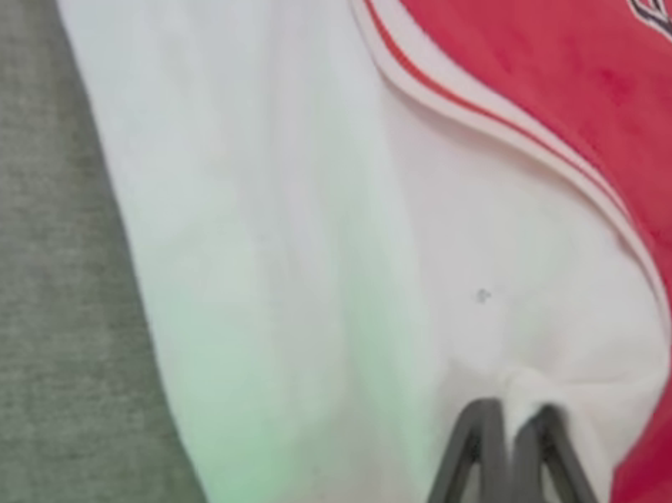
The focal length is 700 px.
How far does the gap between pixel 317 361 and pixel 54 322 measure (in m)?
0.039

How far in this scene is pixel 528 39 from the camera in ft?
0.546

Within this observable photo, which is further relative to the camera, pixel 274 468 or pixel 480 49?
pixel 480 49

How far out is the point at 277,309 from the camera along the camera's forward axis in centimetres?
12.0

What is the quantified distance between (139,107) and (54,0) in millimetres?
24

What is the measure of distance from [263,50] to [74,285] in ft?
0.161

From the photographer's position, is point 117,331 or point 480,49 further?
point 480,49

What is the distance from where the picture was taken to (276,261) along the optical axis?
122 mm

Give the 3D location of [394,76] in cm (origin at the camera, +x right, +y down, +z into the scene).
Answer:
(1.1, -3.3, 13.8)

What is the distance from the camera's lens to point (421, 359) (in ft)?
0.382

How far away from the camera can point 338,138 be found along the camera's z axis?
0.424ft

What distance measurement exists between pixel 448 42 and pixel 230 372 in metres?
0.081

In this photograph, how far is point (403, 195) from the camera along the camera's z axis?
12.5cm

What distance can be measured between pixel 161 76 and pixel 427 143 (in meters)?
0.047

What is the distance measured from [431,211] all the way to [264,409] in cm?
4.8

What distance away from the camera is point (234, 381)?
11.8cm

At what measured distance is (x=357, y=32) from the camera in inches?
5.49

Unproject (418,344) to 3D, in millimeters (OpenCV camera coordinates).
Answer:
(13, 15, 117)

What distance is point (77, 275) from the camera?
120 millimetres

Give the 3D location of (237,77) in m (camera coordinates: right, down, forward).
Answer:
(-0.015, -0.028, 0.127)

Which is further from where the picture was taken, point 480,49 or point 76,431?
point 480,49
